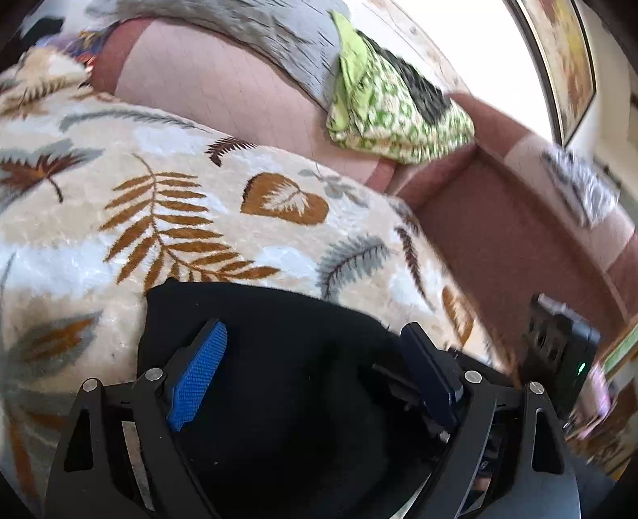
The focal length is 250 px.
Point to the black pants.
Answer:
(276, 342)

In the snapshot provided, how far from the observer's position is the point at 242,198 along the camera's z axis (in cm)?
25.8

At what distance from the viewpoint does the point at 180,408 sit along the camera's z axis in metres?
0.061

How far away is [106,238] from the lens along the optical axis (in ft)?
0.400

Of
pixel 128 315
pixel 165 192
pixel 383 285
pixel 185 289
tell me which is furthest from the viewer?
pixel 383 285

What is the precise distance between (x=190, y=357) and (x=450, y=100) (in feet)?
2.492

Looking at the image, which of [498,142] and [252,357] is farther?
[498,142]

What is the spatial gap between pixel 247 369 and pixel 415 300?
0.864 ft

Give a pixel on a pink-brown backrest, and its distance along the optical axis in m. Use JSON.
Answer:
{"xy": [219, 90], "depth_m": 0.353}

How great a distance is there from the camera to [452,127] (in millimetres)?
532

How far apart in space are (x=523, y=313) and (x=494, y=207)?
0.305 meters

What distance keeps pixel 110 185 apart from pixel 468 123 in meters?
0.792

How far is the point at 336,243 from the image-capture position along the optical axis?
0.314 metres

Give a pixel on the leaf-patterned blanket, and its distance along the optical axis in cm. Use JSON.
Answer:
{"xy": [175, 199], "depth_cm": 19.2}

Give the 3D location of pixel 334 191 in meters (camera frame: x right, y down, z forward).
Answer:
(0.030, -0.128, 0.455)

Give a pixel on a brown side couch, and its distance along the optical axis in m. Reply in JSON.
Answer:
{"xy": [500, 240], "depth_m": 0.533}

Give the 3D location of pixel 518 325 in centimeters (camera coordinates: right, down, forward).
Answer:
(47.4, 15.4, 43.2)

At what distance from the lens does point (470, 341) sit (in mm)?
358

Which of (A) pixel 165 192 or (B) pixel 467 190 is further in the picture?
(B) pixel 467 190

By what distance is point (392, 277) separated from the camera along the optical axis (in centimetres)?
33.3

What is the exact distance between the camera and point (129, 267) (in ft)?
0.408
